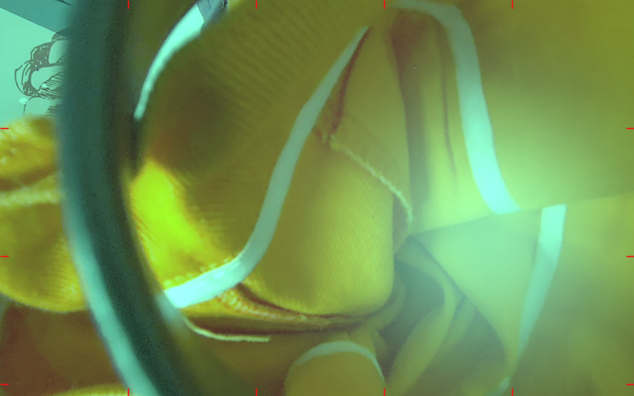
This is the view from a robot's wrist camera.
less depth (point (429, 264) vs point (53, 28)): point (429, 264)
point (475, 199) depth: 11.4 cm
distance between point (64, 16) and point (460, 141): 61.8 cm
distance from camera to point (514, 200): 10.8 cm
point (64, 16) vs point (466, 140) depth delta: 43.4 cm
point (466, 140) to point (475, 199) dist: 1.8 cm
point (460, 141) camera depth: 11.2 cm
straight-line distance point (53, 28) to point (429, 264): 62.0 cm
